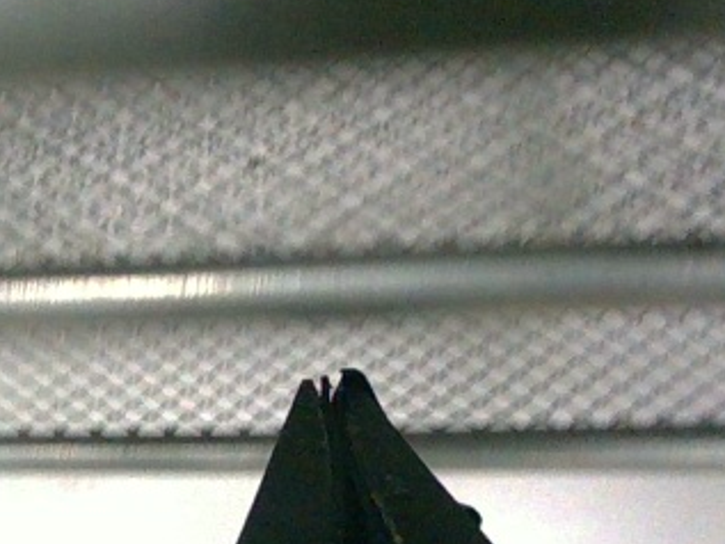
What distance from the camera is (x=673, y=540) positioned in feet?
0.564

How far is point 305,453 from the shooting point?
0.294 ft

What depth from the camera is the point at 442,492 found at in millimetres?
83

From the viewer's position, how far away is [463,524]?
8.0 centimetres

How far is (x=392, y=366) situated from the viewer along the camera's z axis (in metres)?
0.154

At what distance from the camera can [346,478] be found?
3.47 inches

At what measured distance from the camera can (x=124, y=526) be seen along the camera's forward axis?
174mm

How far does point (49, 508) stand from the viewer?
0.175m

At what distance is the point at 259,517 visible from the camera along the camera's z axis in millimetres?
80
